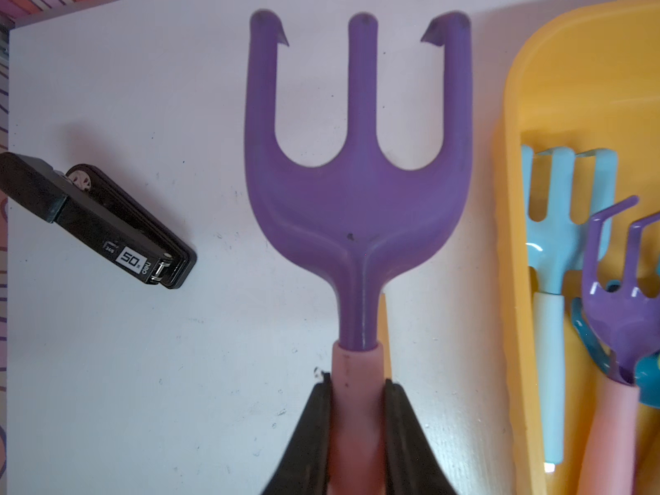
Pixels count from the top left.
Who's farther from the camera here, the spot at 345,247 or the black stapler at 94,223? The black stapler at 94,223
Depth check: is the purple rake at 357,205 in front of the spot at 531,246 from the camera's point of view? Yes
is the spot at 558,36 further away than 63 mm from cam Yes
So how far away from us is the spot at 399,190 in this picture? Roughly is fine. Around 8 cm
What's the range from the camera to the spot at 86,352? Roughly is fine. Around 28 cm
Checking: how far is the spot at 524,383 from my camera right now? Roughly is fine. Around 14 cm
